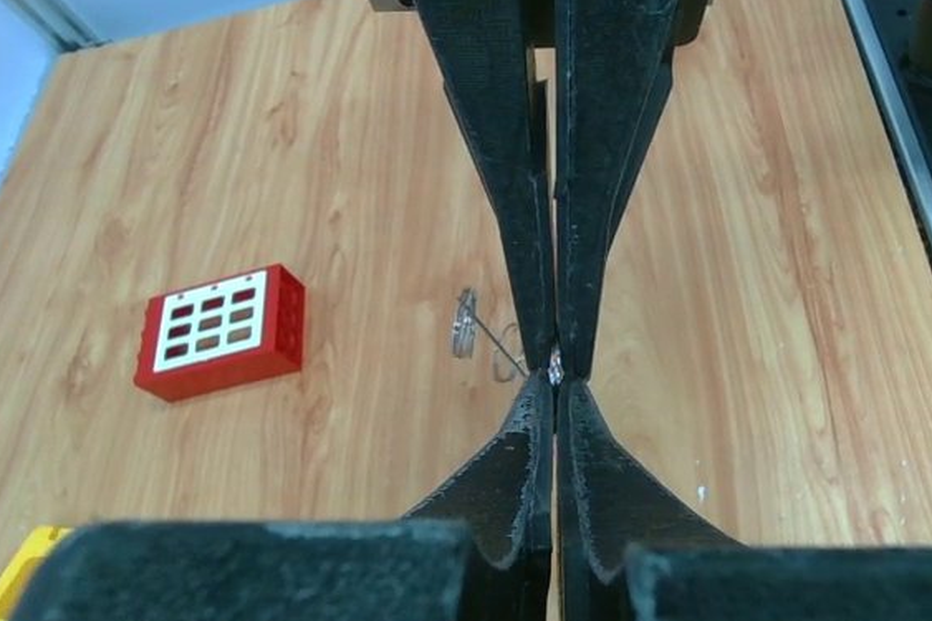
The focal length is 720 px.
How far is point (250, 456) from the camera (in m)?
0.430
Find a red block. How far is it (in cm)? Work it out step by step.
Pixel: (222, 335)
Edges: (138, 354), (303, 313)
Span in the image = √((303 - 138)² + (354 - 313)²) = 170 px
Actual span ≈ 10.4 cm
Depth = focal length · actual span / span in the image = 720 · 10.4 / 170 = 44.0 cm
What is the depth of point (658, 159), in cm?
46.7
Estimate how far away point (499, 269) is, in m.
0.454
